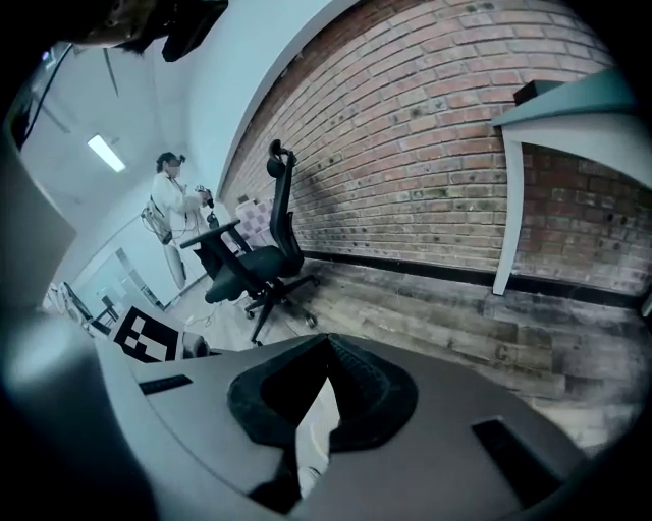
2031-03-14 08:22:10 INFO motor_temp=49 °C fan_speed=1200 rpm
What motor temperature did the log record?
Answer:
The log recorded a motor temperature of 49 °C.
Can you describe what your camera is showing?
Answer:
My wide-angle view shows a room with a brick wall and a wood-look floor, where a person wearing a headset stands beyond a black wheeled chair.
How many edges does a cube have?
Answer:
Twelve edges
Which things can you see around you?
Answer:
I can see a black chair on wheels, a person in a light top, a brick wall, a ceiling light, a black-and-white marker and part of a table or desk.
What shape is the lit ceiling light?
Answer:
The ceiling light is a rectangle.
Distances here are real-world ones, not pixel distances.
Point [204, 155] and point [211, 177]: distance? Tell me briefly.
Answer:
17.2 inches
